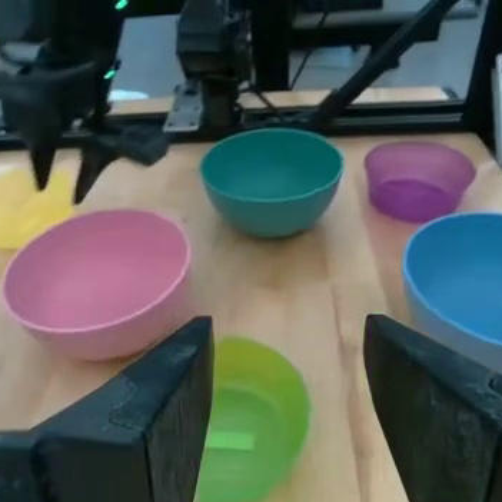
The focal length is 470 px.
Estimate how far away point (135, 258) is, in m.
0.42
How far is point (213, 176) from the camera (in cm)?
49.0
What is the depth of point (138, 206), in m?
0.55
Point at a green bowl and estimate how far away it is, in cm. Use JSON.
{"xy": [261, 408], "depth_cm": 33.4}
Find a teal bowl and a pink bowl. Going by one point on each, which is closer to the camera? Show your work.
Teal bowl: at (272, 166), depth ≈ 53.3 cm
Pink bowl: at (97, 298), depth ≈ 41.4 cm
Comparison: 41.4 < 53.3
Closer: pink bowl
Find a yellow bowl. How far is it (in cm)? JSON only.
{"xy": [12, 212], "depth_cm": 55.4}
